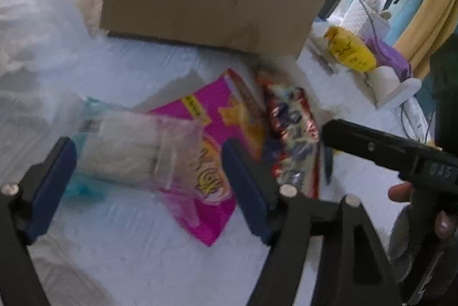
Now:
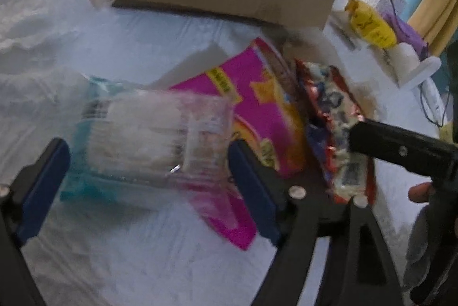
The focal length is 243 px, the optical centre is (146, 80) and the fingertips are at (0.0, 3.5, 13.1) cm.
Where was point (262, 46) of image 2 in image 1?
[233, 76]
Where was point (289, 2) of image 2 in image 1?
[265, 34]
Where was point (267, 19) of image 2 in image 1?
[244, 49]
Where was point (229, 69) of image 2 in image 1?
[202, 96]
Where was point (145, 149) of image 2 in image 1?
[128, 160]
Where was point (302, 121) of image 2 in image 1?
[264, 140]
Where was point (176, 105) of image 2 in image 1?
[155, 125]
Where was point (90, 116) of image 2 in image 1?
[85, 130]
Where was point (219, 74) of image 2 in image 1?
[192, 101]
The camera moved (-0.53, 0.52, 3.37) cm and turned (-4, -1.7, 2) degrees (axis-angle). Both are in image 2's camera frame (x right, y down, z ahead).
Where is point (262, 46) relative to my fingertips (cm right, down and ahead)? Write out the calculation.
Same point in image 1: (233, 76)
Lens distortion: too large to triangulate
Estimated depth ≈ 16.5 cm
Right of the camera ≈ 8.7 cm
Down from the camera ≈ -2.5 cm
Offset = (right, down, depth) - fingertips = (8.7, -2.5, 16.5) - (0.0, 3.5, 13.1) = (8.7, -6.0, 3.4) cm
Between the fingers? no
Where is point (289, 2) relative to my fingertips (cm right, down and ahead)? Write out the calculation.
Same point in image 1: (265, 34)
Lens distortion: too large to triangulate
Estimated depth ≈ 20.5 cm
Right of the camera ≈ 14.5 cm
Down from the camera ≈ -7.9 cm
Offset = (right, down, depth) - fingertips = (14.5, -7.9, 20.5) - (0.0, 3.5, 13.1) = (14.5, -11.4, 7.4) cm
Between the fingers? no
